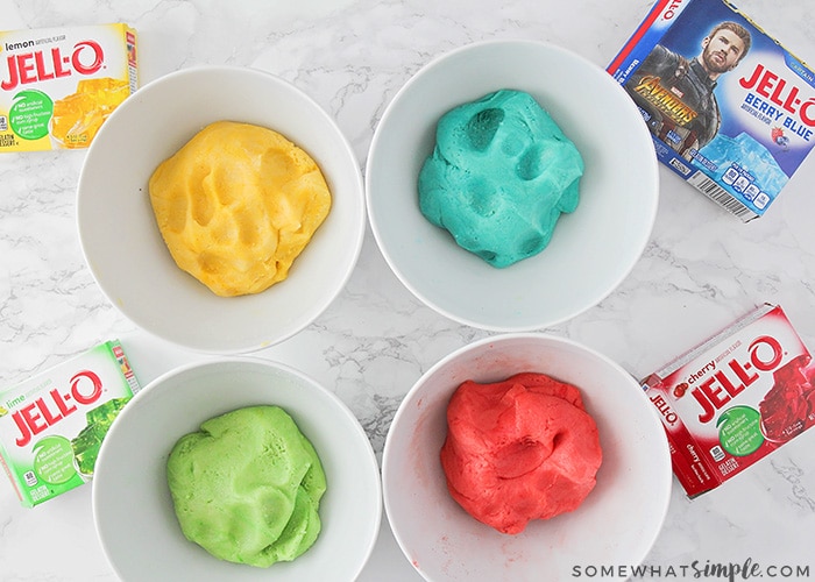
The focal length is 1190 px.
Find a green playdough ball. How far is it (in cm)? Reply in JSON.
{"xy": [501, 176], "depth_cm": 64.4}
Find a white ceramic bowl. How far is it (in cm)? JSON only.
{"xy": [575, 234], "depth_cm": 66.9}
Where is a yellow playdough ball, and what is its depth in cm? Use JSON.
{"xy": [238, 205], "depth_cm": 64.5}
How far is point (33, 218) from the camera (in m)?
0.712
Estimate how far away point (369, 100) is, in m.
0.705
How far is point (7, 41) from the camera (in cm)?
70.3
